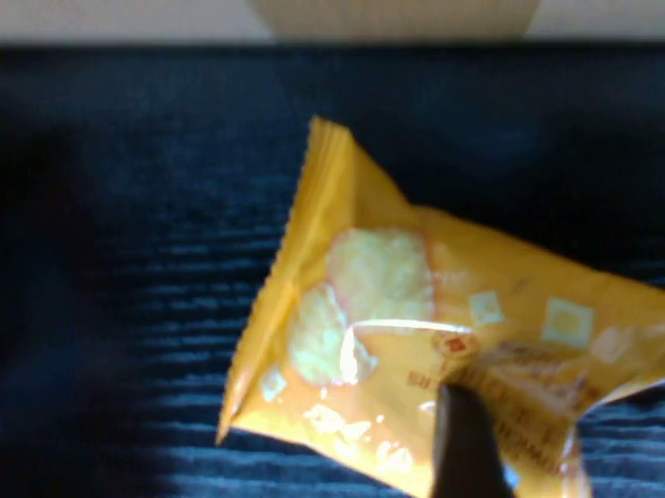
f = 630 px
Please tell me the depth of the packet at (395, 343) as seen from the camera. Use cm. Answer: 12.5
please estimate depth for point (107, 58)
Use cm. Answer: 16.6
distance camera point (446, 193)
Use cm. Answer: 15.5
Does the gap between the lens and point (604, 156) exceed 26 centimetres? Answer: no
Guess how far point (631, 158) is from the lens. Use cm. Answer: 14.8
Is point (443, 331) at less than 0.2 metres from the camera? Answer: yes
